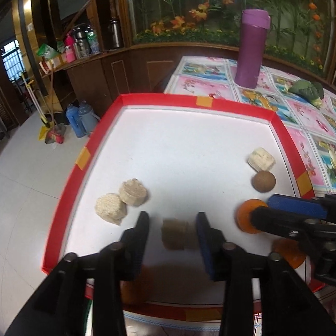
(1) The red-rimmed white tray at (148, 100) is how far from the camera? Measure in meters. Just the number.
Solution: 0.228
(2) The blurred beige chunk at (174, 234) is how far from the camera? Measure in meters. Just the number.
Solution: 0.115
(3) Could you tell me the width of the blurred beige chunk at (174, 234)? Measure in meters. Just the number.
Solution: 0.019
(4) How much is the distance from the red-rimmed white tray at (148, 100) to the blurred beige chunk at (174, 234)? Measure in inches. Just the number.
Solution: 7.9
